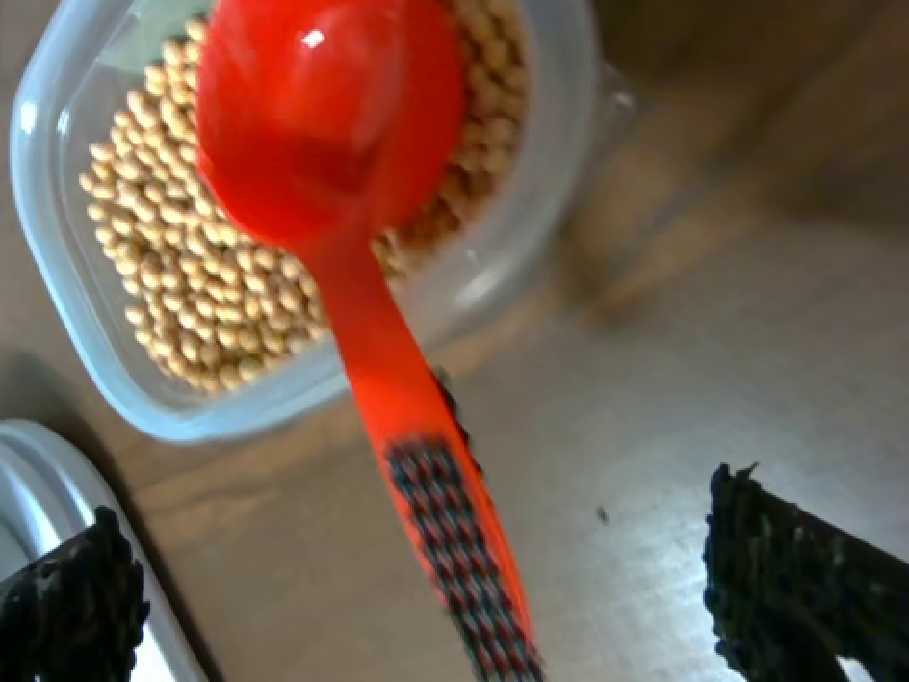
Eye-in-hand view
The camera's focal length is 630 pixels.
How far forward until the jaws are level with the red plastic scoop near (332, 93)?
8.1 centimeters in the pointing direction.
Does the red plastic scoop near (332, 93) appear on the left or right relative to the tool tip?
Easy: left.
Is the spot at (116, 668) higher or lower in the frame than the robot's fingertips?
In the frame, the spot at (116, 668) appears lower than the robot's fingertips.
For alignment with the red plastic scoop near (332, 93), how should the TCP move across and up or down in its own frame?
Move 1.6 centimeters to the left and 6.1 centimeters up.
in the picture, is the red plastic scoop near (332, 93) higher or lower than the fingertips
In the picture, the red plastic scoop near (332, 93) appears higher than the fingertips.
